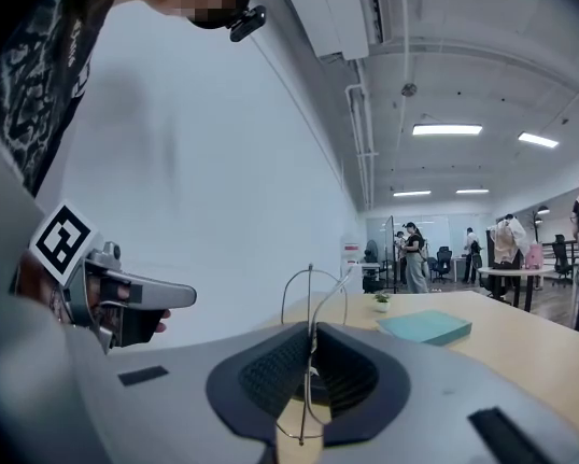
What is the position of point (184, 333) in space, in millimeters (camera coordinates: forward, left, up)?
(351, 283, -258)

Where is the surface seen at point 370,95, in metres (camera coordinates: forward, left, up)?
(2.082, -1.287, 2.357)

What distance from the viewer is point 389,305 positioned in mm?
552

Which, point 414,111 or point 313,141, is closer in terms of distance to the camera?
point 313,141

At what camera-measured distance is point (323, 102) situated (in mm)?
2038

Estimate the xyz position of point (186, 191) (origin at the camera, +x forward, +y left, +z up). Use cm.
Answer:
(41.7, 28.6, 11.4)

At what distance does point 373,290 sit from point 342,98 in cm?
336.4

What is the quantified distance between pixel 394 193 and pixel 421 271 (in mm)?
3001

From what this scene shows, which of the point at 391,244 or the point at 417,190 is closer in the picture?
the point at 391,244

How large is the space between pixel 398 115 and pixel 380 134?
2.007 feet

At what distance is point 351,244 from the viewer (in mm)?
2243

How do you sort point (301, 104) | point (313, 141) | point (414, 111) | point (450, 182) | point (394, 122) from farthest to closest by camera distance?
point (450, 182) > point (394, 122) > point (414, 111) > point (313, 141) > point (301, 104)

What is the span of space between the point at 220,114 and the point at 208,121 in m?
0.074

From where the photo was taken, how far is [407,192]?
14.031 ft

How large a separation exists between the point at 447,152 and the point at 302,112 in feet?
14.104

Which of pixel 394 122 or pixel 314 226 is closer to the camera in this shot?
pixel 314 226

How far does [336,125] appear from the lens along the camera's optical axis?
2.706 m

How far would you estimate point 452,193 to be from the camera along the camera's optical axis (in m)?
3.698

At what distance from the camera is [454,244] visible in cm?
353.8

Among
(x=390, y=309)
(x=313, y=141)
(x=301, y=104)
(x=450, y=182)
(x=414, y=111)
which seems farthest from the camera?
(x=450, y=182)

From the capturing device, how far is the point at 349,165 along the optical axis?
385.5 centimetres

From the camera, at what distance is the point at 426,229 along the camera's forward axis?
397.5cm

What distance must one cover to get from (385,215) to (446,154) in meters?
2.528
